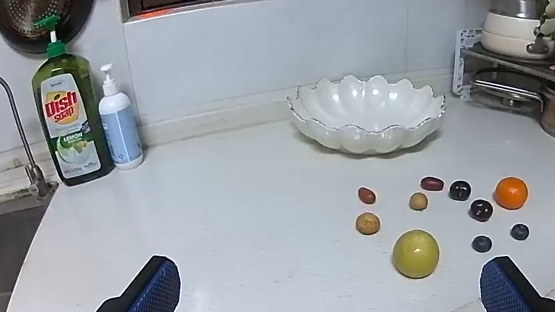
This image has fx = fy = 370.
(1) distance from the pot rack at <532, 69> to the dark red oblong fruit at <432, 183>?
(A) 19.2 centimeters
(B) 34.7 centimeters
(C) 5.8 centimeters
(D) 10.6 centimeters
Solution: B
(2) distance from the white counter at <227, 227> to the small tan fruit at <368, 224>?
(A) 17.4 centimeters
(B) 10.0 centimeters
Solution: A
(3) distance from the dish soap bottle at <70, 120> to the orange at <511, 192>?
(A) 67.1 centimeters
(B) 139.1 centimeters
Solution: A
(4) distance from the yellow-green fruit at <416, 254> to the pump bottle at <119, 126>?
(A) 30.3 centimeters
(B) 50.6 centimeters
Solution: B
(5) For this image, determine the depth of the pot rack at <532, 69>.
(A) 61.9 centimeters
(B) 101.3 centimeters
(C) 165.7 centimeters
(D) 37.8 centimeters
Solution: A
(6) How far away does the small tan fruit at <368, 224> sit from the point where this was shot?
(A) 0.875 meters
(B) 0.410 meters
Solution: B
